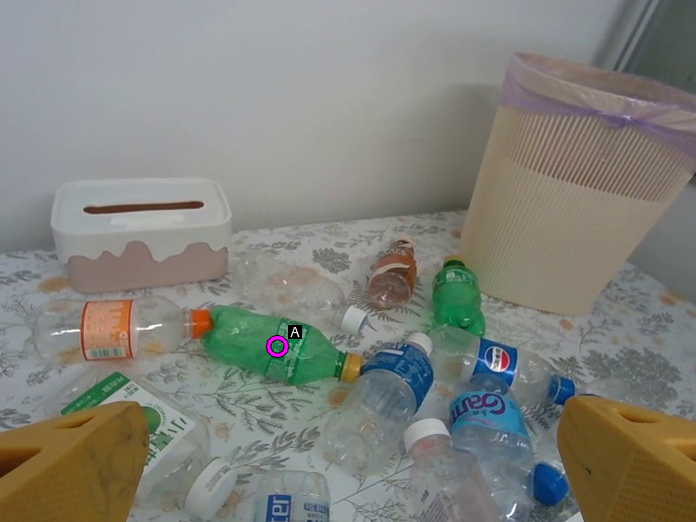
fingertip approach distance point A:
26.8cm
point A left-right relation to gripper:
Left
